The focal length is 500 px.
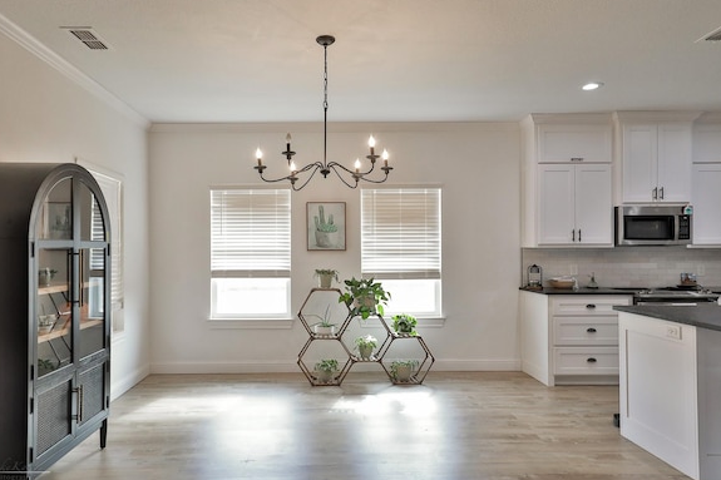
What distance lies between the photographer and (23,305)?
8.20ft

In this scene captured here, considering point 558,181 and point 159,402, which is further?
point 558,181

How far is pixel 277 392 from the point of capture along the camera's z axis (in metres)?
4.67

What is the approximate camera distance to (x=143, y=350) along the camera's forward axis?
5233 mm

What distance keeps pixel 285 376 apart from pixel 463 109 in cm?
331

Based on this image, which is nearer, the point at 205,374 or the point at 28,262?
the point at 28,262

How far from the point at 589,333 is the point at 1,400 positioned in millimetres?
4800

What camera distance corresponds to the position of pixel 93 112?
13.5ft

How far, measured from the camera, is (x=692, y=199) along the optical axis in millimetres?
5336

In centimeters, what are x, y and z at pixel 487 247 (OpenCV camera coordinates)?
(140, 8, 558)

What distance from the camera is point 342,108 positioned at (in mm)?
4881

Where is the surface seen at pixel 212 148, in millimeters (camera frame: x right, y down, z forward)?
(-1632, -1009, 5460)

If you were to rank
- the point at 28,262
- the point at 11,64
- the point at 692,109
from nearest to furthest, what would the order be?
1. the point at 28,262
2. the point at 11,64
3. the point at 692,109

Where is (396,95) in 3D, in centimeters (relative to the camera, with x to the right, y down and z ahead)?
(32, -129, 448)

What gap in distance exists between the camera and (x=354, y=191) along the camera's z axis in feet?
18.1

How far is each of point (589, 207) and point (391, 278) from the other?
7.22ft

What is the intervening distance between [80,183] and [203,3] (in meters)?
1.32

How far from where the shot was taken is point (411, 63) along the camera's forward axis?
12.1 ft

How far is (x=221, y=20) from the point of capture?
9.62ft

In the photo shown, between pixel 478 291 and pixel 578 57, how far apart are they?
2.71 metres

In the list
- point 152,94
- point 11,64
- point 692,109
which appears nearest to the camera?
point 11,64

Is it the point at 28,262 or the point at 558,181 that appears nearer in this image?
the point at 28,262

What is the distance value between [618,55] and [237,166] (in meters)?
3.73
